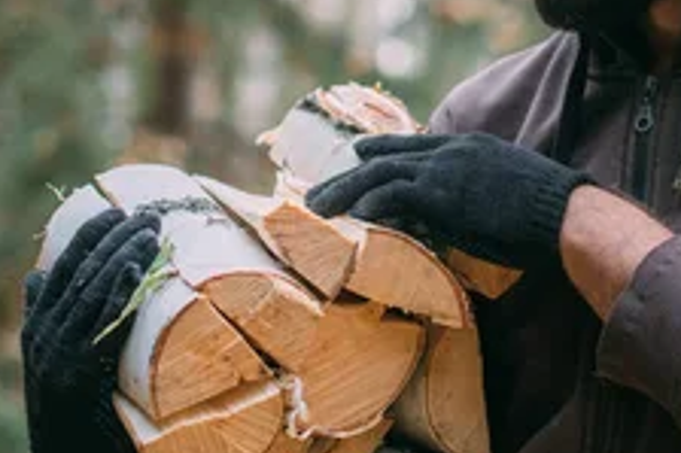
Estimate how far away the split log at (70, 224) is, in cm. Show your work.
Edge pixels: (34, 267), (106, 197)
Physical size: about 14.9 cm
Size in pixels = sqrt((106 - 34)^2 + (267 - 197)^2) = 100 px
Focal length: about 1400 px
Depth = focal length * physical size / size in pixels = 1400 * 14.9 / 100 = 208.6 cm
